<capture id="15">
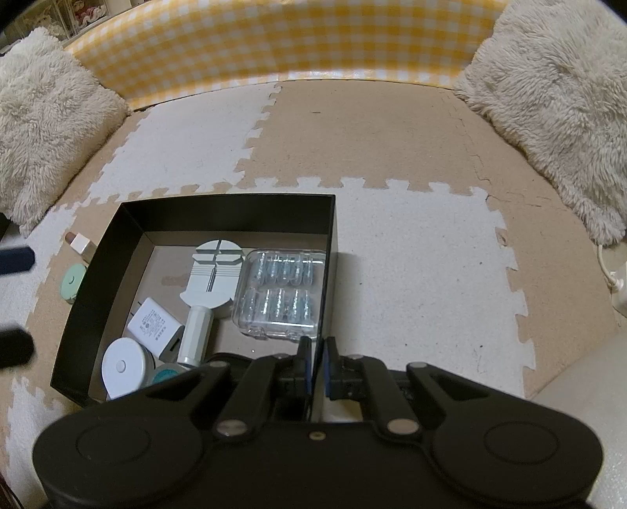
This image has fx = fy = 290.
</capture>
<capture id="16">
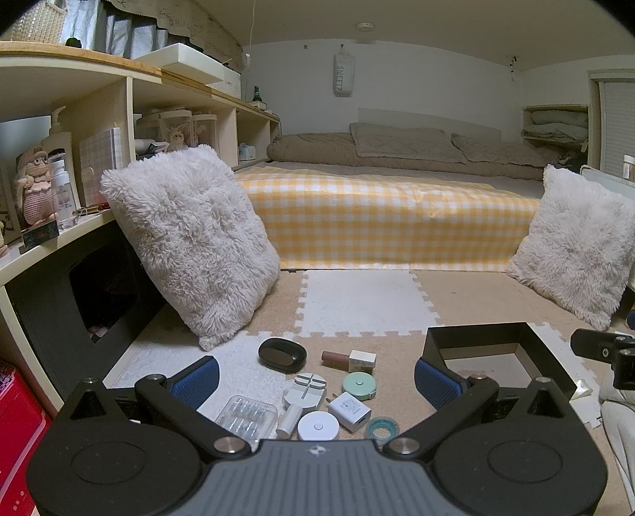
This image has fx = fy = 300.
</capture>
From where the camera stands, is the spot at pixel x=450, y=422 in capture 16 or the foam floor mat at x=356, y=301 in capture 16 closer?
the spot at pixel x=450, y=422 in capture 16
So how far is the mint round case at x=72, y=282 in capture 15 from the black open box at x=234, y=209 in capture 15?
about 233 millimetres
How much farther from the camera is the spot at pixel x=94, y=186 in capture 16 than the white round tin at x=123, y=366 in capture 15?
239 millimetres
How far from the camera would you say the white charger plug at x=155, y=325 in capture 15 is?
about 204 millimetres
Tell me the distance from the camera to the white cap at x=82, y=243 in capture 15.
about 256 millimetres
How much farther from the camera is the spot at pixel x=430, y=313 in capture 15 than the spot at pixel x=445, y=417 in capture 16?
149 millimetres
